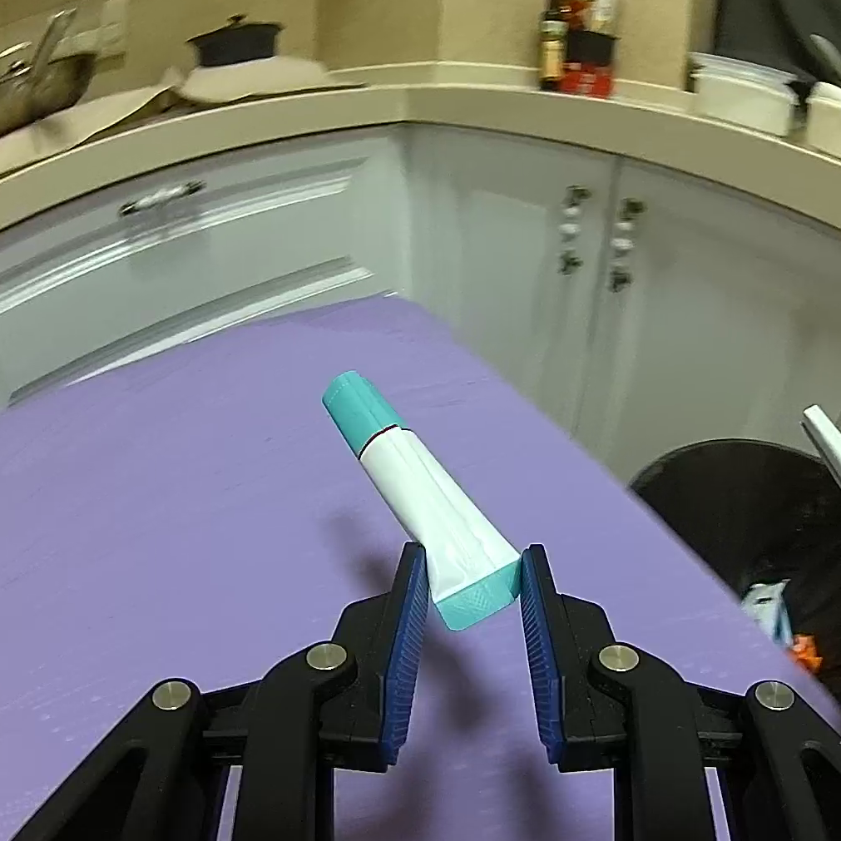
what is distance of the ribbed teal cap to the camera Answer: 0.152 meters
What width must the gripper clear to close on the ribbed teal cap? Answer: 0.017 meters
